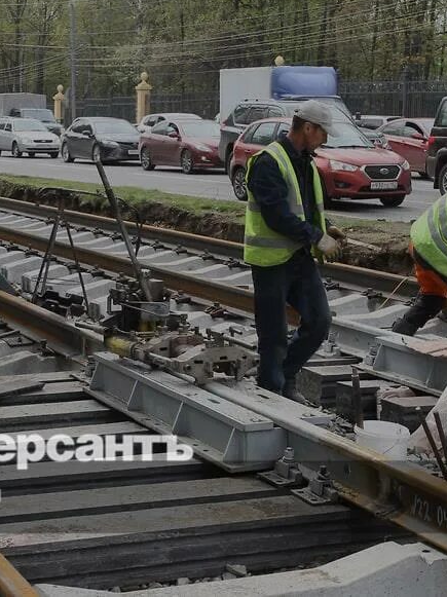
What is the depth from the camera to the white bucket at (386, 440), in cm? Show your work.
Edges: (355, 434), (409, 443)
Actual span across the line of sight ≈ 26.3 cm
Span in the image = √((409 − 355)² + (443 − 434)²) = 55 px
Focal length ≈ 1190 px
Depth = focal length × actual span ÷ span in the image = 1190 × 26.3 ÷ 55 = 569.0 cm
